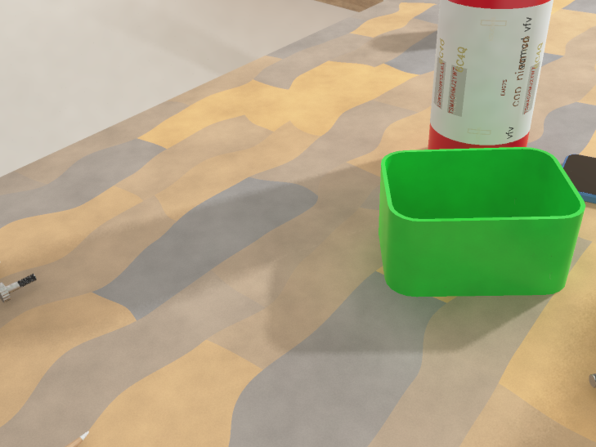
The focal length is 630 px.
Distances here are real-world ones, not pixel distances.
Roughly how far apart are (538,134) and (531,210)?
0.163m

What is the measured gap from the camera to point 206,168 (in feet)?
1.999

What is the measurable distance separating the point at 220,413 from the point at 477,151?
0.273 metres

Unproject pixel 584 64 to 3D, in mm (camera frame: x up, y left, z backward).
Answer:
(196, -354, -781)

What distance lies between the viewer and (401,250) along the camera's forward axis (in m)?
0.427

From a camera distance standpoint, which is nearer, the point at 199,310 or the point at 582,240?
the point at 199,310

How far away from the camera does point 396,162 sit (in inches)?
19.25

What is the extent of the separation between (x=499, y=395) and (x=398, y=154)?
0.643 ft

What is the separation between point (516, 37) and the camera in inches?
19.20

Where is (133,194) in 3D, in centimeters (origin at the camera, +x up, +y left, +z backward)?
(2.6, 15.1, -57.5)

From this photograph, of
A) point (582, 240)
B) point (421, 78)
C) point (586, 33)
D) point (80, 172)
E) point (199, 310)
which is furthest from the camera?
point (586, 33)

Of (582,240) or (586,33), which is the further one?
(586,33)

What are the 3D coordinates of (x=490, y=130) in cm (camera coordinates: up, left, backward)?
(7.9, -16.2, -53.2)

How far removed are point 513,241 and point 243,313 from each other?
0.619 feet

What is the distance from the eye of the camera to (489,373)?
1.268ft

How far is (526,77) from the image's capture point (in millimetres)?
511

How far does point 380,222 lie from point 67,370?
0.247m

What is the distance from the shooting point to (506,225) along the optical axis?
16.10 inches

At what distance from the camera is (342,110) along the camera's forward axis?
704 millimetres

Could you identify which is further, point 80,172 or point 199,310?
point 80,172

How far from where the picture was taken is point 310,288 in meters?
0.458

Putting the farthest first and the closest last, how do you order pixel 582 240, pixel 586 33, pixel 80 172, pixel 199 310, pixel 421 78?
pixel 586 33, pixel 421 78, pixel 80 172, pixel 582 240, pixel 199 310

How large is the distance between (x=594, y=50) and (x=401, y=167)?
1.580 ft
